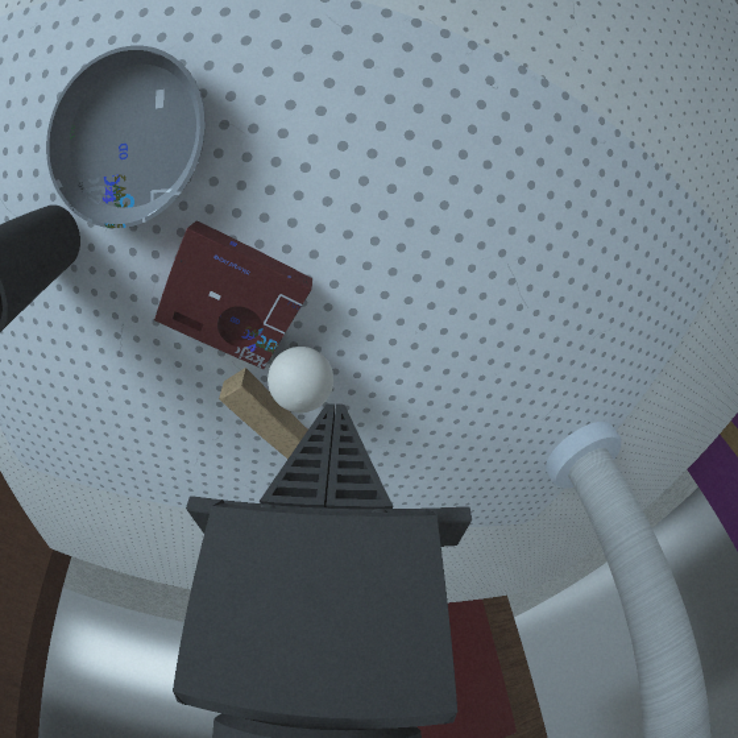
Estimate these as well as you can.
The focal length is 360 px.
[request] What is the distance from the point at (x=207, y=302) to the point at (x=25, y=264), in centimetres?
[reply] About 10.3 cm
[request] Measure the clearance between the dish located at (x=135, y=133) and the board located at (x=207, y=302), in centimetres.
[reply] About 1.5 cm
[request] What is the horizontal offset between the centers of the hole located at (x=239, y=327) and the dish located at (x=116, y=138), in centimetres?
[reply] About 12.5 cm
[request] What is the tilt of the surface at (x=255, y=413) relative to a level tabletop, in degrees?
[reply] About 1°
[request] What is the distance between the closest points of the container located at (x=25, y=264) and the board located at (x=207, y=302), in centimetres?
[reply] About 6.6 cm
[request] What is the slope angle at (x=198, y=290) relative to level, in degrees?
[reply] About 0°
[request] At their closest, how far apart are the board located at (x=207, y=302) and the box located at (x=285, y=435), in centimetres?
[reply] About 1.5 cm
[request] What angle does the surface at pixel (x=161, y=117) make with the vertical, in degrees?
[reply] About 90°
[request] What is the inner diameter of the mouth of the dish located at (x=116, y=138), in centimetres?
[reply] About 9.1 cm
